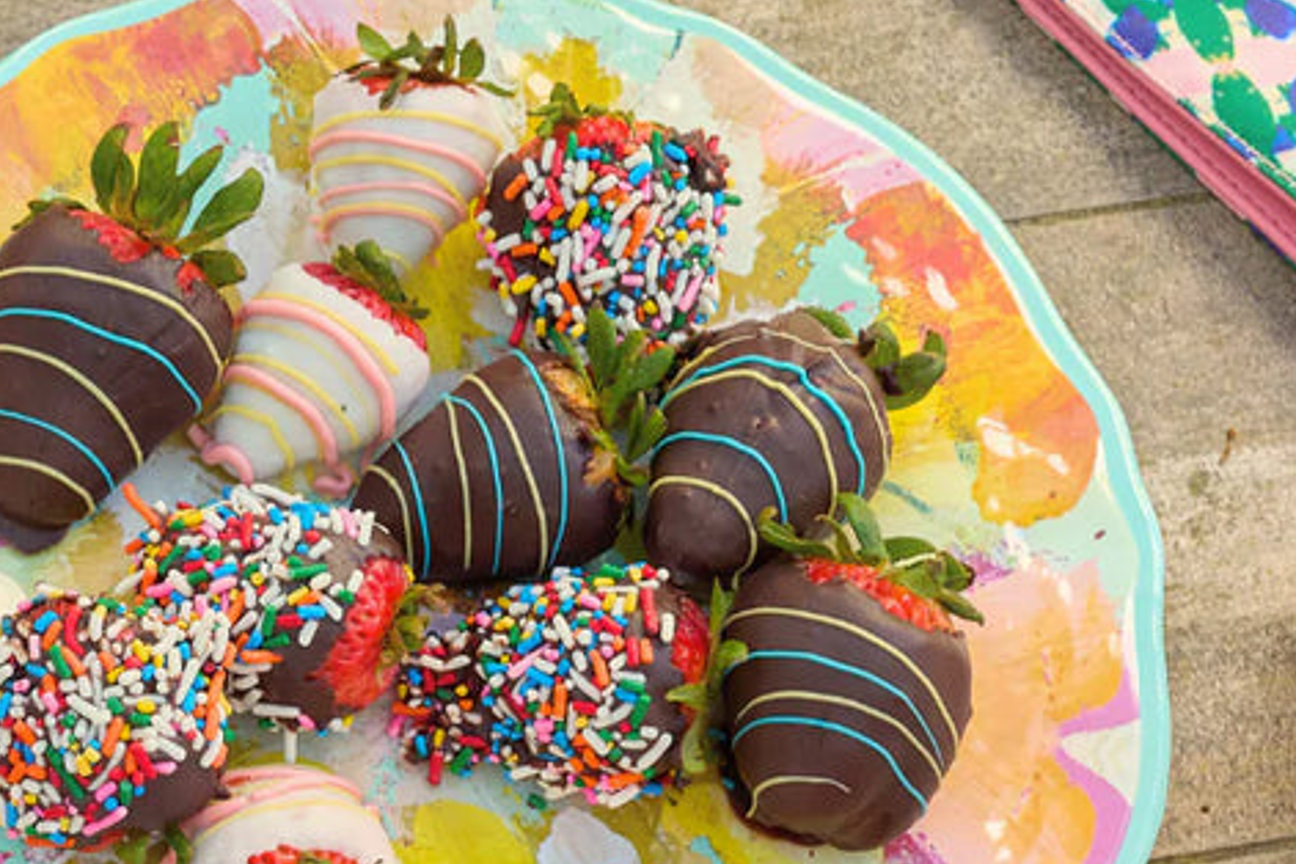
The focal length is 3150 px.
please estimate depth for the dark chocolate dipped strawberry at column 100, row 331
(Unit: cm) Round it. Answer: about 52 cm
